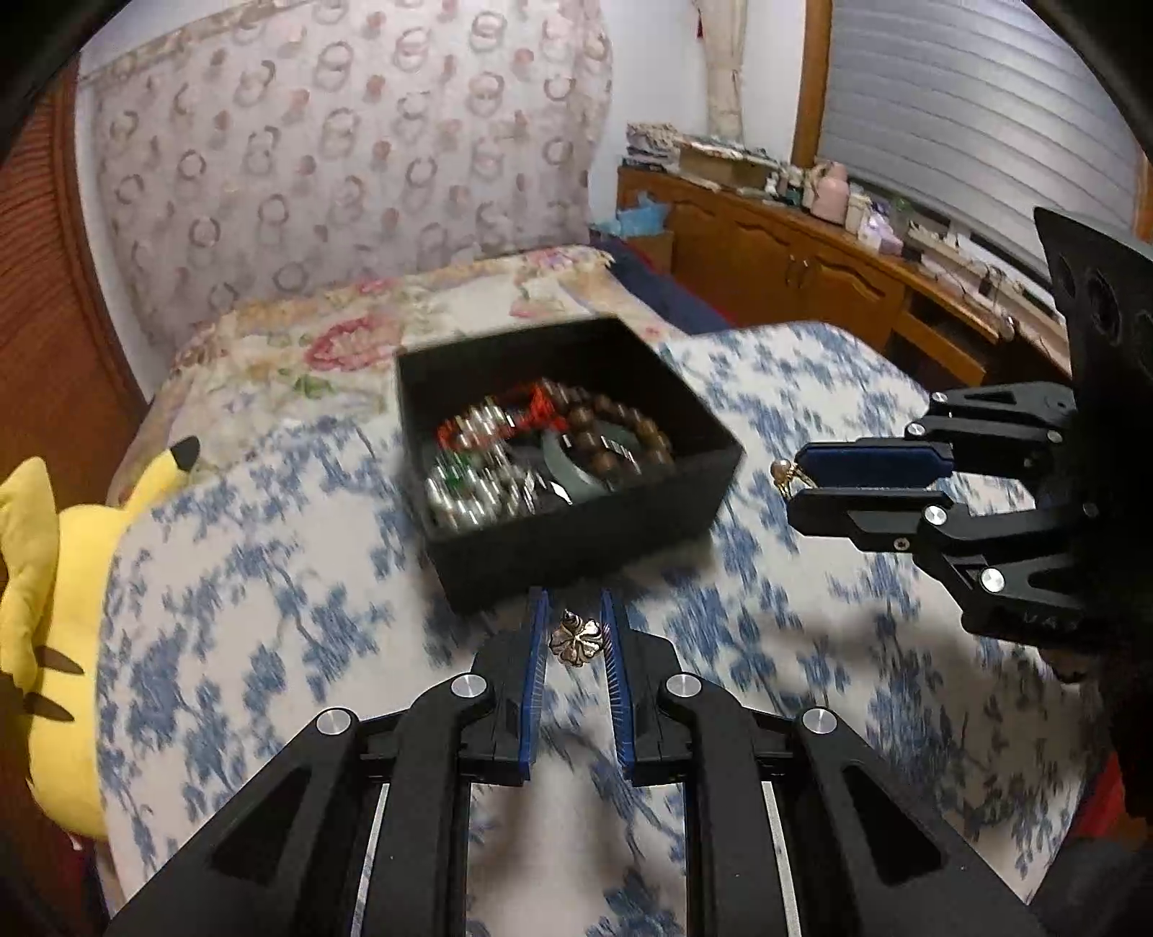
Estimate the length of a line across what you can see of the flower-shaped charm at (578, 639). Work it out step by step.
True span ≈ 1.5 cm
Opposite edges: (565, 663), (590, 619)
Span in the image = sqrt((590 - 565)^2 + (663 - 619)^2) = 51 px
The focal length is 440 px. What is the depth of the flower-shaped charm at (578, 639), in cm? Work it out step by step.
Distance from the camera = focal length * true span / span in the image = 440 * 1.5 / 51 = 12.9 cm
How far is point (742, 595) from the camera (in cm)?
18.9
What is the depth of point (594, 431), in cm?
21.7
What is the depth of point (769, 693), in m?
0.156
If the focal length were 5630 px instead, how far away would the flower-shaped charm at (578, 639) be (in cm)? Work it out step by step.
Distance from the camera = focal length * true span / span in the image = 5630 * 1.5 / 51 = 165.6 cm
